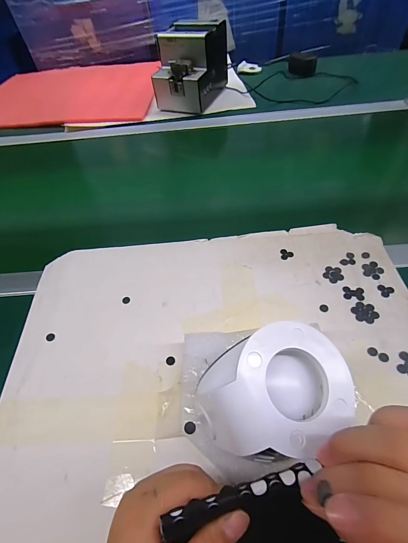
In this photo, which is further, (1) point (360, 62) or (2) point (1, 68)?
(2) point (1, 68)

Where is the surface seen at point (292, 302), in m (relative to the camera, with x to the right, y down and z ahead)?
(0.114, 0.040, 0.373)

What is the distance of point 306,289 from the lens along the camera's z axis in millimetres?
384

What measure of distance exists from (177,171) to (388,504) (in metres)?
1.226

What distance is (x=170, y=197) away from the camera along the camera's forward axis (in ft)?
4.152

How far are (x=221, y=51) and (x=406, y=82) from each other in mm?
519

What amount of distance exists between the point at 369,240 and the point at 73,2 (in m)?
1.069

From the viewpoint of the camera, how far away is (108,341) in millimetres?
361

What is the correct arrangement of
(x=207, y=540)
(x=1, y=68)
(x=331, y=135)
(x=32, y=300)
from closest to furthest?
1. (x=207, y=540)
2. (x=32, y=300)
3. (x=331, y=135)
4. (x=1, y=68)

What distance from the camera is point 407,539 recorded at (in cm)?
10.4

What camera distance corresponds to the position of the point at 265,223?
3.900ft

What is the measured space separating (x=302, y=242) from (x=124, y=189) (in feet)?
3.260

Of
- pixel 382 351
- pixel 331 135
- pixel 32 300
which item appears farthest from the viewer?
pixel 331 135

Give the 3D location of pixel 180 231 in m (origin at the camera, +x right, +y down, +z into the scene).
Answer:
(-0.108, -0.182, 1.310)

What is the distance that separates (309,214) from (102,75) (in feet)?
2.813

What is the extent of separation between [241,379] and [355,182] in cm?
95.7

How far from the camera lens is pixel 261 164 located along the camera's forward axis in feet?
3.816

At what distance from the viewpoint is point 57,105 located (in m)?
0.868

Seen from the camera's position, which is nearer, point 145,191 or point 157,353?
point 157,353

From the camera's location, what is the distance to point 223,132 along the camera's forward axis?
1103mm

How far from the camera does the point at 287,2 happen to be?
888mm

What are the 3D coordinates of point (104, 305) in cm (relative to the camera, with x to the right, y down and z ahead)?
(-13.4, 4.5, 39.1)

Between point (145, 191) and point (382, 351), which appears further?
point (145, 191)
